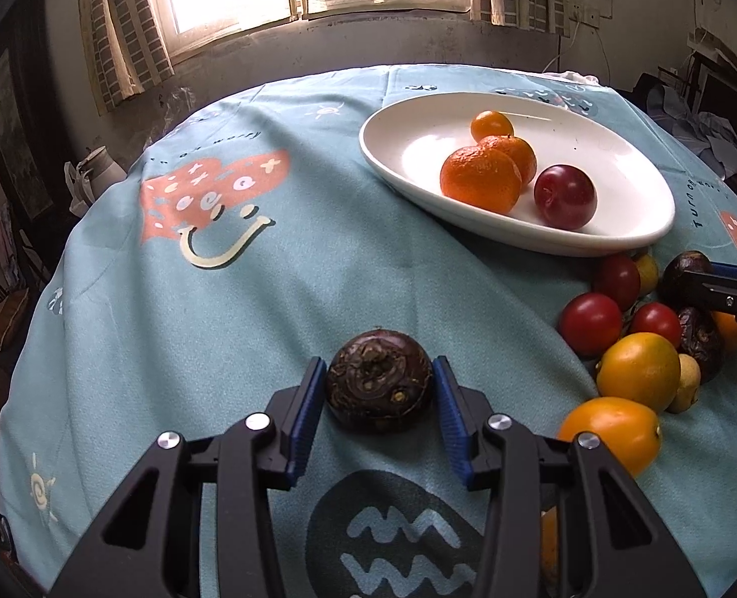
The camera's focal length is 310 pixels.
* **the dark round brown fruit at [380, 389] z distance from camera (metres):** 0.11
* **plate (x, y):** [628, 209]
